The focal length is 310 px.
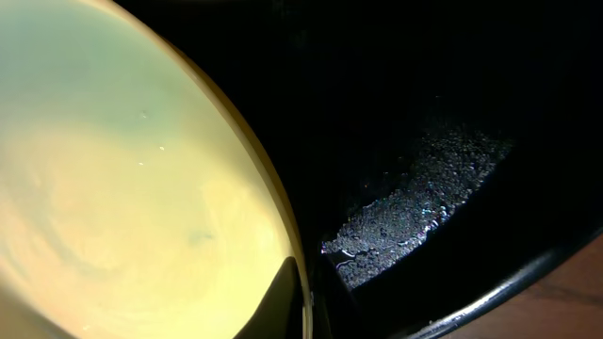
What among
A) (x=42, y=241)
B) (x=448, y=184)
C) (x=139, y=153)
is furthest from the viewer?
(x=42, y=241)

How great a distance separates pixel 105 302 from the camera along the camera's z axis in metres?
0.145

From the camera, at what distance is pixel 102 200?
4.74 inches

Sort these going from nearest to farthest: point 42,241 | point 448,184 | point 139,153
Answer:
1. point 448,184
2. point 139,153
3. point 42,241

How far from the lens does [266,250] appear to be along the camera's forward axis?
0.355 ft

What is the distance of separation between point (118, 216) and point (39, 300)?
84mm

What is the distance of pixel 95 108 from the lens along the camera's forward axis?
105 millimetres

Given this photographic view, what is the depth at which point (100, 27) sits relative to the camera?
92 mm

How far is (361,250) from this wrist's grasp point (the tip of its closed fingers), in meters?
0.025

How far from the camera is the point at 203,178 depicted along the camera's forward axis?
0.105 meters

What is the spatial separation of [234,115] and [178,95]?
0.74 inches

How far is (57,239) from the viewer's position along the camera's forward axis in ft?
0.447

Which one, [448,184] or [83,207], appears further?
[83,207]

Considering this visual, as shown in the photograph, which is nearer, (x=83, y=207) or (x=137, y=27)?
(x=137, y=27)

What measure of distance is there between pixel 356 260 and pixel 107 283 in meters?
0.115

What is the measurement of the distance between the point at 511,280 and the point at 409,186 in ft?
0.112

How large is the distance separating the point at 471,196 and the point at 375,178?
0.027m

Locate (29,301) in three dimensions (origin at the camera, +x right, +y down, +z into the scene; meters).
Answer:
(-0.137, 0.068, 0.154)

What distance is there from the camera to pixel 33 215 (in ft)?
0.438

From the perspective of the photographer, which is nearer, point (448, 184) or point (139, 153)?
point (448, 184)

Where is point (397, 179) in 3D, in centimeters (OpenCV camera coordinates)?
(2.9, 0.3, 9.1)

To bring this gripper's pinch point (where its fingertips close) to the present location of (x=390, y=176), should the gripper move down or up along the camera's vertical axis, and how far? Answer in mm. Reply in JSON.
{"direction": "up", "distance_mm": 32}

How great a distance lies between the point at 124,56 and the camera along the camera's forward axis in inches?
3.70

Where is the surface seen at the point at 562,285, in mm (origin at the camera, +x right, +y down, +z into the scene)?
(83, 37, 95)

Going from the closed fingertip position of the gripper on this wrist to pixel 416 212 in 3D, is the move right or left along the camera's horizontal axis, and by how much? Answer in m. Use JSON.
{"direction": "right", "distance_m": 0.036}

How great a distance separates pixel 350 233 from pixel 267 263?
0.105 feet

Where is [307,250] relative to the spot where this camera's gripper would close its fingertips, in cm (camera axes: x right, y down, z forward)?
(0.3, -0.5, 1.5)
